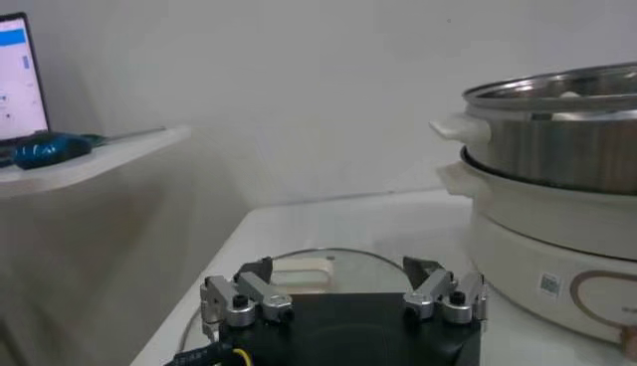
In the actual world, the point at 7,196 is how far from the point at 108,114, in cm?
44.3 centimetres

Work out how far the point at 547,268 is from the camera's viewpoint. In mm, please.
294 millimetres

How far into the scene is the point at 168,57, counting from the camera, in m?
0.660 metres

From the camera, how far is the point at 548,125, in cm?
25.7 centimetres

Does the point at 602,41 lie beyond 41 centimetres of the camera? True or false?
true

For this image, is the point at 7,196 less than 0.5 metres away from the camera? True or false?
true

